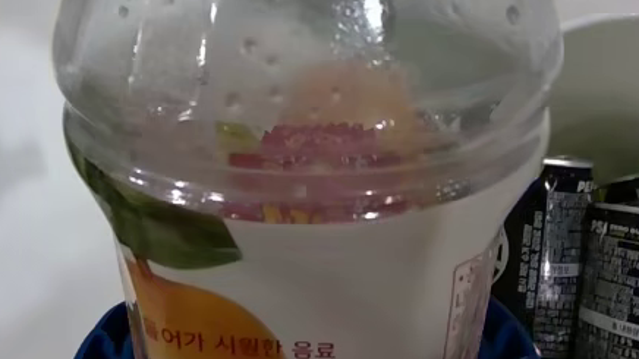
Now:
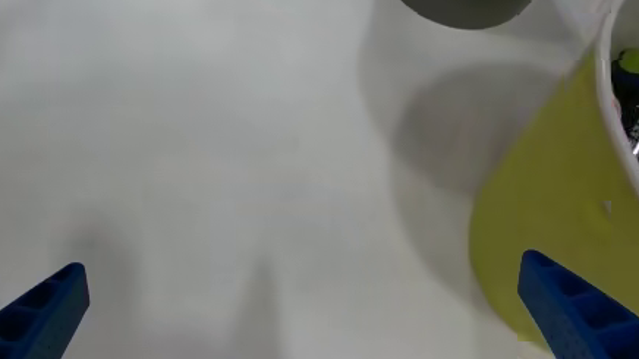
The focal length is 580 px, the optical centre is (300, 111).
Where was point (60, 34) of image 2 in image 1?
[6, 267]
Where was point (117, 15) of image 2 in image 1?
[50, 224]
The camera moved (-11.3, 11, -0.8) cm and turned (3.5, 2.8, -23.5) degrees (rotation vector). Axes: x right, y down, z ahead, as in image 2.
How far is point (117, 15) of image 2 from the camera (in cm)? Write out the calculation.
Match in image 1: (50, 224)
Lens distortion: small
Corrected for the turn = (50, 224) rotated by (-3.5, -2.8, 23.5) degrees = (-19, 144)
Parallax in x = -19 - 117 = -136 px
Pixels from centre = -19 - 300 = -319 px
Depth = (focal length * move right - pixels from centre * move ahead) / parallax = (580 * (-11.3) - (-319) * (-0.8)) / (-136) = (-6554 - 255.2) / (-136) = -6809.2 / (-136) = 50.1 cm
